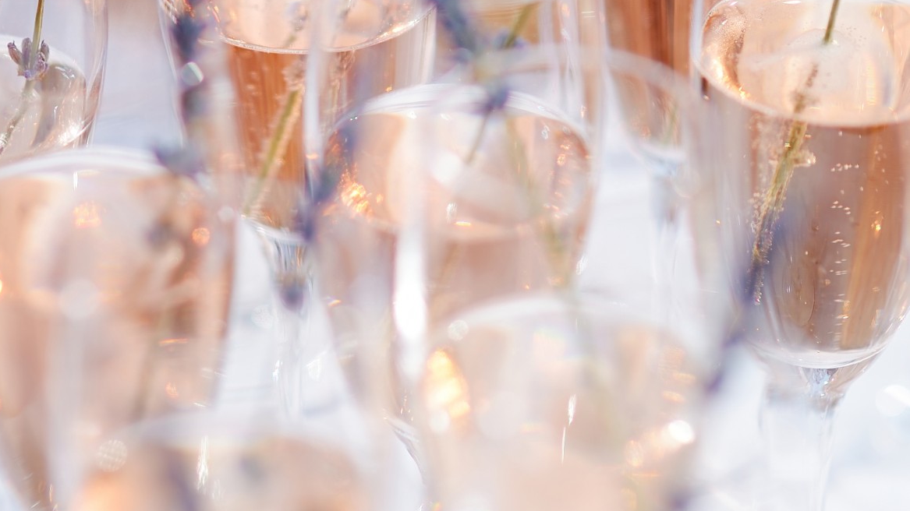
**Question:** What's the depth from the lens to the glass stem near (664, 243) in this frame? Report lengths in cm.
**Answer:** About 55.4 centimetres.

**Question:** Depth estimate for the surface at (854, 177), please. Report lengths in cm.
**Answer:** About 45.4 centimetres.

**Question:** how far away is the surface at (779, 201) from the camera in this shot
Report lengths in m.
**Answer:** About 0.460 metres.

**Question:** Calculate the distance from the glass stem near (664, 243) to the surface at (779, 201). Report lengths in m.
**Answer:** About 0.097 metres.

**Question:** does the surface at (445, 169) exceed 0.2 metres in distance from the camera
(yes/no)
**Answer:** Yes.

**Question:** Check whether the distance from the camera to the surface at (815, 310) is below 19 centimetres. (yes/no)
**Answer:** No.

